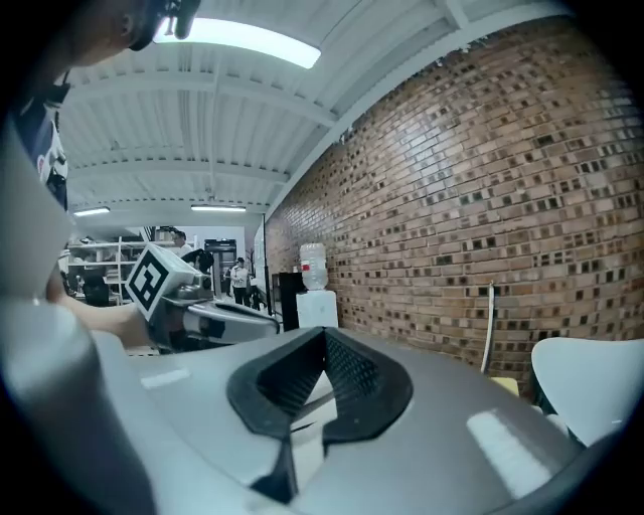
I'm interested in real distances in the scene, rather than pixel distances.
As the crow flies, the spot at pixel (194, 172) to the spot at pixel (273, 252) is 218.5 cm.
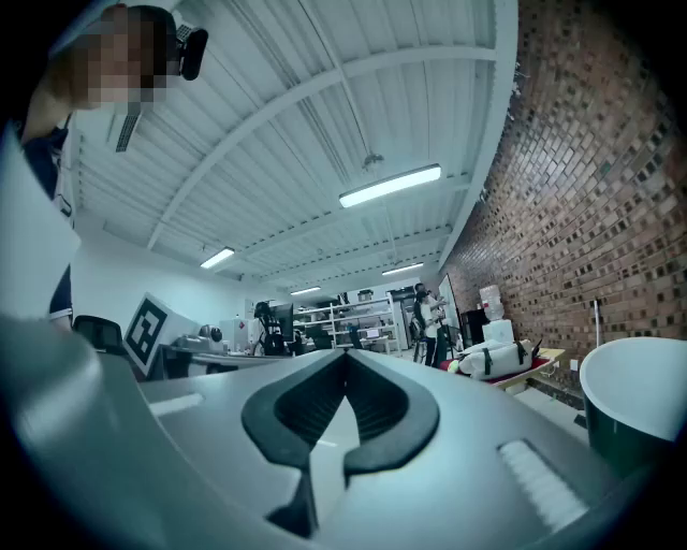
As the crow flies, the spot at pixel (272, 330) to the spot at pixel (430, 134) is 297.9 cm.
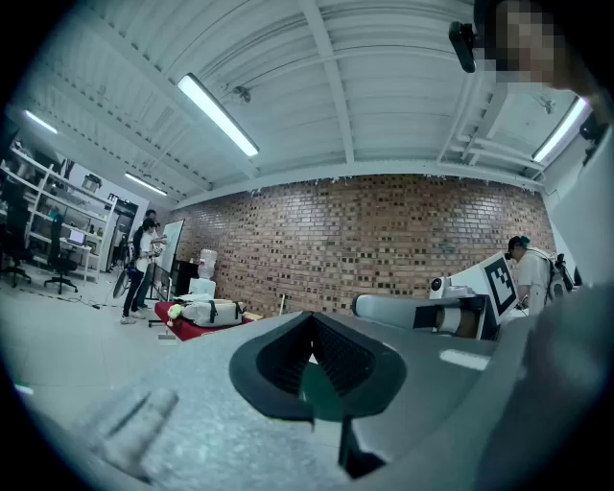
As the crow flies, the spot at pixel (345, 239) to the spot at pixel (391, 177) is 95.8 cm.
